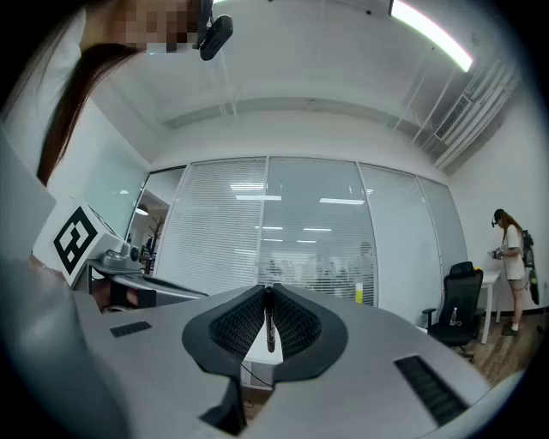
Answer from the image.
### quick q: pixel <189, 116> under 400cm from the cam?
yes

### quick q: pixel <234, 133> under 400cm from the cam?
yes

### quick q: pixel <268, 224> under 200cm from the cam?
yes

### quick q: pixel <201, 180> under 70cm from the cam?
no

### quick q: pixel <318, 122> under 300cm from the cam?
yes

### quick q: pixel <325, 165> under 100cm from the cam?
no

